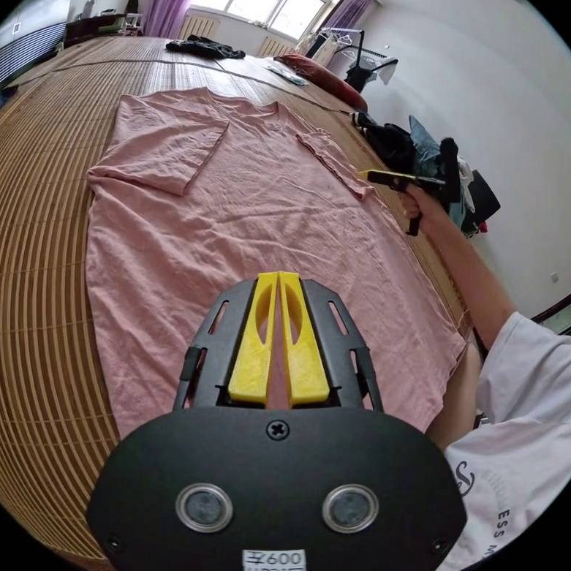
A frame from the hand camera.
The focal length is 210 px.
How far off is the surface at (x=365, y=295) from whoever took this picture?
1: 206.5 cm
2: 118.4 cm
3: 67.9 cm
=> 3: 67.9 cm
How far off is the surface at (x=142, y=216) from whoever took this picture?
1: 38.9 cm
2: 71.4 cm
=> 1: 38.9 cm
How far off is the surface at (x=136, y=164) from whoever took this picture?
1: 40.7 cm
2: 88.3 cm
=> 1: 40.7 cm
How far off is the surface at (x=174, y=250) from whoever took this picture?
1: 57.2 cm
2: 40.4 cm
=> 2: 40.4 cm
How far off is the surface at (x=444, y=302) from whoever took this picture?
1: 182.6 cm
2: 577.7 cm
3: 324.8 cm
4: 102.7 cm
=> 4: 102.7 cm
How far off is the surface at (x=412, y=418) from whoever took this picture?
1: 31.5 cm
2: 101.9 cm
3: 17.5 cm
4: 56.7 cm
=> 4: 56.7 cm
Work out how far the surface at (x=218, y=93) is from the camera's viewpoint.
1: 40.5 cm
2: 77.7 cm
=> 2: 77.7 cm
